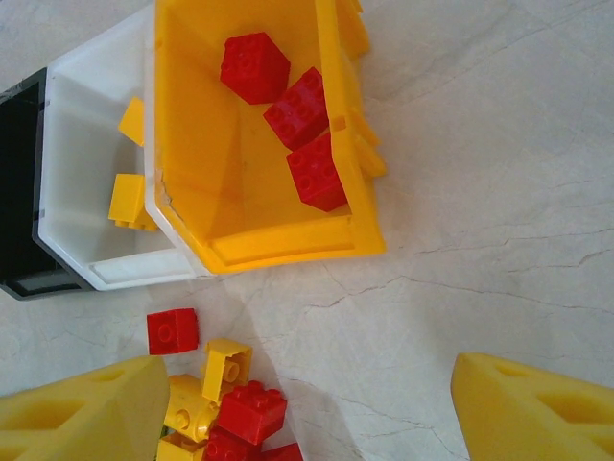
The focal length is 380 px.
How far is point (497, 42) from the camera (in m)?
0.220
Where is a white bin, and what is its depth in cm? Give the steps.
Location: (97, 107)
Opposite edges: (81, 45), (120, 288)
Size in the image = sqrt((120 - 81)^2 + (288 - 45)^2) = 246 px
Physical size ≈ 18.5 cm
Depth = focal length * physical size / size in the image = 380 * 18.5 / 246 = 28.6 cm
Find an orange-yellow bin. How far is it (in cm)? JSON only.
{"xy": [279, 245], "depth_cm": 22.5}
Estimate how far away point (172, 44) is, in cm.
23.7
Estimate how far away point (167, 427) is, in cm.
27.0
